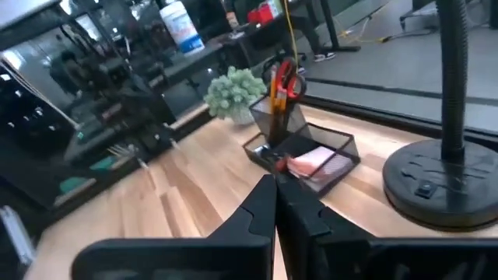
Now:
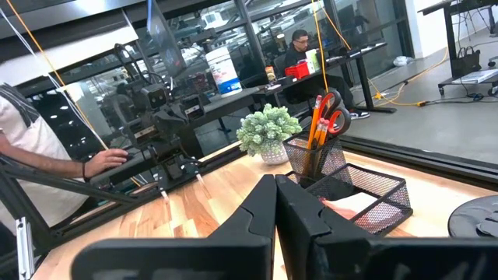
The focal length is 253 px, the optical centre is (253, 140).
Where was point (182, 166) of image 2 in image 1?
[156, 136]
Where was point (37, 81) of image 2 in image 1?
out of view
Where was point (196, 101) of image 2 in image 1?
[159, 70]
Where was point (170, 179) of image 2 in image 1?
[146, 149]
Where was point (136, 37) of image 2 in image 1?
out of view
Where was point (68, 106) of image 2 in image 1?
[10, 77]
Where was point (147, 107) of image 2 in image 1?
[109, 85]
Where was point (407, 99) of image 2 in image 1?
[371, 36]
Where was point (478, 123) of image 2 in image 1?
[432, 55]
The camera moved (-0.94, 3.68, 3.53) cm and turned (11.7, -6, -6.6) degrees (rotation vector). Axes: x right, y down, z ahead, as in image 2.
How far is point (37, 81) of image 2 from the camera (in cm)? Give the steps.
Same point in image 1: out of view, so can't triangulate
Depth ≈ 307.2 cm
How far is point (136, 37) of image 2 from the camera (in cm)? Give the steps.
Same point in image 1: out of view, so can't triangulate
Depth ≈ 332.4 cm
